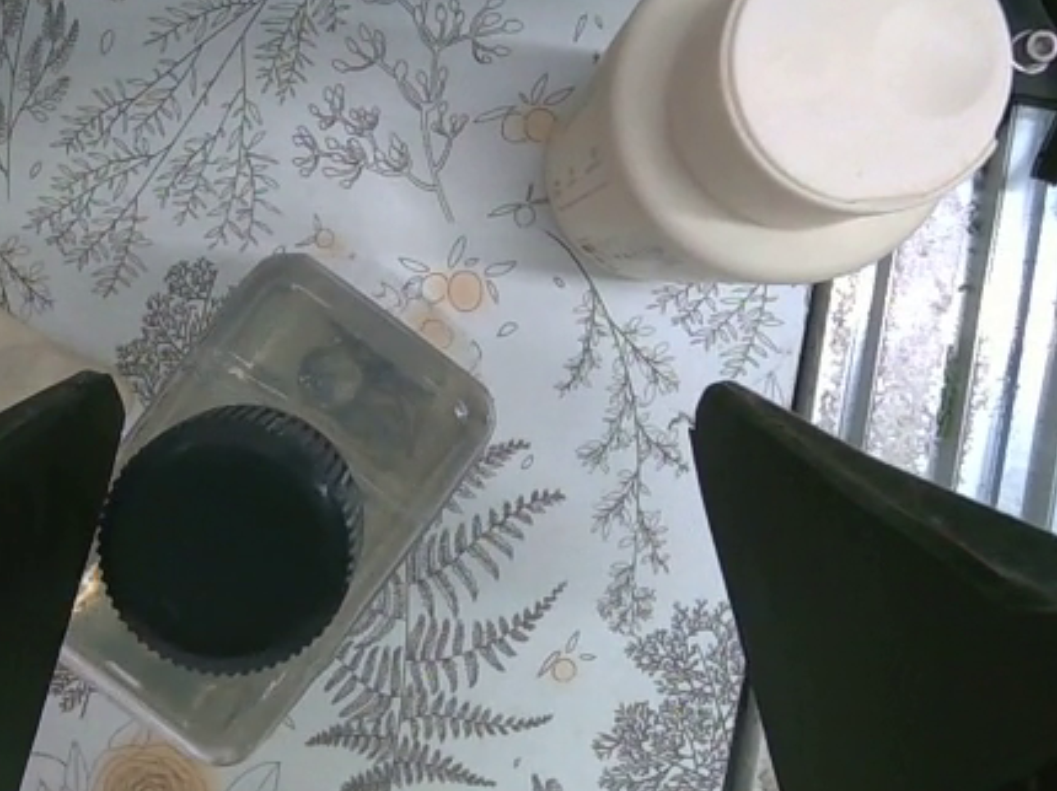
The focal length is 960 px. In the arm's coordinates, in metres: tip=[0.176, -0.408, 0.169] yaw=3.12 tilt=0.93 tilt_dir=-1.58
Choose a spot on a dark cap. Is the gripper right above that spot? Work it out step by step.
Dark cap: at (234, 514)
Spot straight below the gripper: (406, 365)
Error right in the image ~ -0.021 m
Error up in the image ~ -0.013 m
Image right, in the arm's axes = (cos(yaw), sin(yaw)) = (cos(3.12), sin(3.12)) = (-1.000, 0.022)
Image up, in the arm's axes = (-sin(yaw), cos(yaw)) = (-0.022, -1.000)
Move = error right * image right + error up * image up = -0.021 * (-1.000, 0.022) + (-0.013) * (-0.022, -1.000) = (0.021, 0.013) m
New position = tip + move = (0.176, -0.408) + (0.021, 0.013) = (0.197, -0.395) m
Length of the move = sqrt(0.021**2 + 0.013**2) = 0.025 m
Lined up (within 0.02 m)? 0.025 >= 0.02, so no
